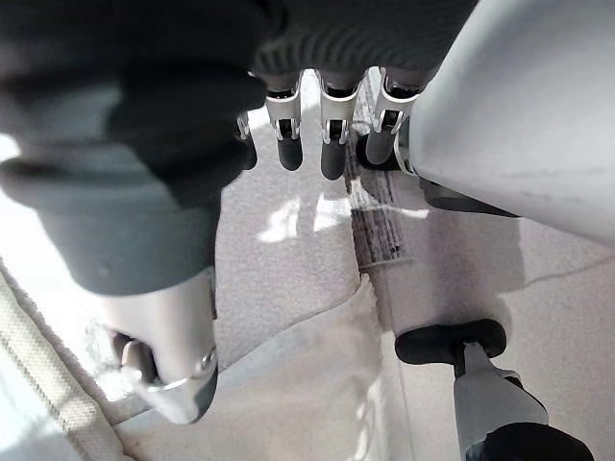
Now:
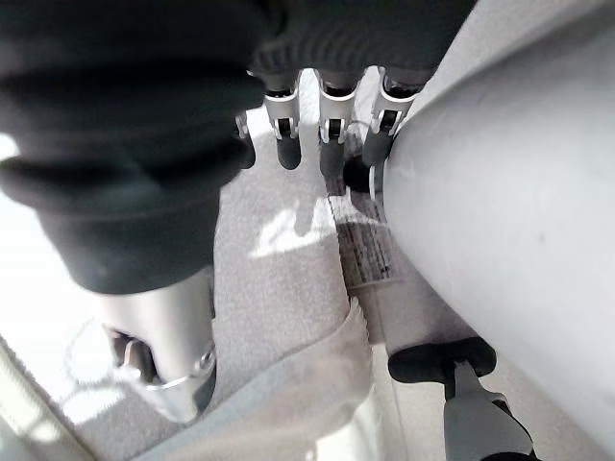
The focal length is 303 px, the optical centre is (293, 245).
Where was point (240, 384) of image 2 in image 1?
[250, 347]
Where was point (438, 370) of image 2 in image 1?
[447, 350]
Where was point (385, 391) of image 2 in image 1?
[391, 372]
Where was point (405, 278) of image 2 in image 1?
[415, 258]
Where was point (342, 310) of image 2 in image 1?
[353, 283]
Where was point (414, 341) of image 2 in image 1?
[423, 322]
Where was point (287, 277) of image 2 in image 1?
[300, 243]
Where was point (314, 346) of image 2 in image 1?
[325, 314]
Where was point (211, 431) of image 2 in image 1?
[221, 391]
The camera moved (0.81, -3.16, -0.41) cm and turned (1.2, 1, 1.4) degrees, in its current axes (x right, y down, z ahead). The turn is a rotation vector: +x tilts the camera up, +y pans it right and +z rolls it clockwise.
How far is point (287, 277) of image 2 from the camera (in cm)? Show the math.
Same point in image 1: (300, 243)
Lens distortion: small
With the camera's turn undone = (300, 243) rotated by (-1.2, -1, -1.4) degrees = (295, 249)
Shift in y = 249 - 277 = -28 px
Pixels from centre = 249 - 245 = 4 px
Depth = (focal length * move down - pixels from centre * move ahead) / shift = (303 * (-3.16) - 4 * (-0.41)) / (-28) = (-957.48 - (-1.64)) / (-28) = -955.84 / (-28) = 34.1 cm
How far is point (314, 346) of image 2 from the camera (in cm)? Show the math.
Same point in image 1: (325, 314)
Lens distortion: small
With the camera's turn undone = (325, 314) rotated by (-1.2, -1, -1.4) degrees = (322, 320)
Shift in y = 320 - 346 = -26 px
Pixels from centre = 320 - 245 = 75 px
Depth = (focal length * move down - pixels from centre * move ahead) / shift = (303 * (-3.16) - 75 * (-0.41)) / (-26) = (-957.48 - (-30.75)) / (-26) = -926.73 / (-26) = 35.6 cm
